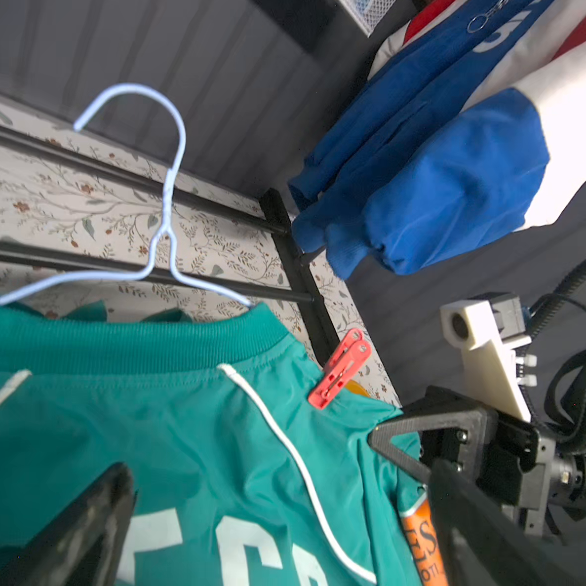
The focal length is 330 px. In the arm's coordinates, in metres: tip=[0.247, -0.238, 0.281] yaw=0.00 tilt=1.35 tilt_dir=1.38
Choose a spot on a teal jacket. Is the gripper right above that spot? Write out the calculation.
Teal jacket: pixel (111, 404)
Where the gripper would land: below the image
Error right in the image ≈ -0.029 m
Error up in the image ≈ 0.054 m
Image right, in the arm's axes = (cos(yaw), sin(yaw)) = (cos(0.00), sin(0.00)) = (1.000, 0.000)
Image up, in the arm's axes = (-sin(yaw), cos(yaw)) = (0.000, 1.000)
Move = error right · image right + error up · image up = -0.029 · (1.000, 0.000) + 0.054 · (0.000, 1.000) = (-0.029, 0.054) m
New position = tip + move = (0.247, -0.238) + (-0.029, 0.054) = (0.218, -0.184) m
Distance to move = √((-0.029)² + 0.054²) = 0.061 m
Lined up (within 0.02 m)? 0.061 ≥ 0.02, so no
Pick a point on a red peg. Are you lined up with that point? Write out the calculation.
Red peg: pixel (341, 369)
Where the gripper would land: below the image
Error right in the image ≈ 0.093 m
Error up in the image ≈ 0.096 m
Image right, in the arm's axes = (cos(yaw), sin(yaw)) = (cos(0.00), sin(0.00)) = (1.000, 0.000)
Image up, in the arm's axes = (-sin(yaw), cos(yaw)) = (0.000, 1.000)
Move = error right · image right + error up · image up = 0.093 · (1.000, 0.000) + 0.096 · (0.000, 1.000) = (0.093, 0.096) m
New position = tip + move = (0.247, -0.238) + (0.093, 0.096) = (0.340, -0.142) m
Distance to move = √(0.093² + 0.096²) = 0.134 m
Lined up (within 0.02 m)? 0.134 ≥ 0.02, so no
